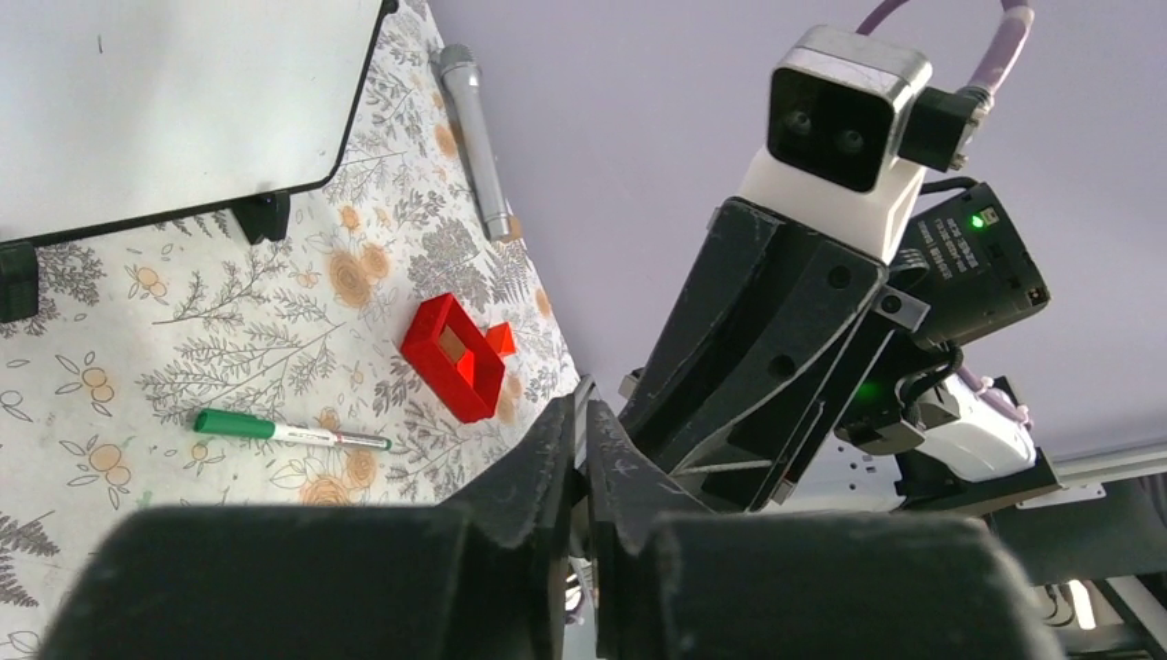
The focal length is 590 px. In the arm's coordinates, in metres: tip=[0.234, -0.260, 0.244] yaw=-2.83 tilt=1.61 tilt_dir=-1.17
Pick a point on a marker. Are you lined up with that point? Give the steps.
Marker: pixel (220, 422)
Going straight down, the gripper lands at: (21, 579)
Error right in the picture: about 0.032 m
Error up in the picture: about 0.092 m
Picture right, in the arm's axes = (cos(yaw), sin(yaw)) = (cos(-2.83), sin(-2.83)) = (-0.952, -0.307)
Picture up, in the arm's axes = (-sin(yaw), cos(yaw)) = (0.307, -0.952)
Move = error right * picture right + error up * picture up = 0.032 * (-0.952, -0.307) + 0.092 * (0.307, -0.952) = (-0.002, -0.097) m
New position = tip + move = (0.234, -0.260) + (-0.002, -0.097) = (0.232, -0.357) m
Length of the move = sqrt((-0.002)^2 + (-0.097)^2) = 0.097 m
Lined up (within 0.02 m)? 0.097 >= 0.02, so no
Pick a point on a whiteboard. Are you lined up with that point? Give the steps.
Whiteboard: pixel (176, 99)
Going straight down, the gripper lands at: (21, 579)
Error right in the picture: about -0.088 m (measured parallel to the ground, though from here the point appears right of the landing spot)
Error up in the picture: about 0.173 m
Picture right, in the arm's axes = (cos(yaw), sin(yaw)) = (cos(-2.83), sin(-2.83)) = (-0.952, -0.307)
Picture up, in the arm's axes = (-sin(yaw), cos(yaw)) = (0.307, -0.952)
Move = error right * picture right + error up * picture up = -0.088 * (-0.952, -0.307) + 0.173 * (0.307, -0.952) = (0.137, -0.138) m
New position = tip + move = (0.234, -0.260) + (0.137, -0.138) = (0.371, -0.398) m
Length of the move = sqrt(0.137^2 + (-0.138)^2) = 0.194 m
Lined up (within 0.02 m)? 0.194 >= 0.02, so no
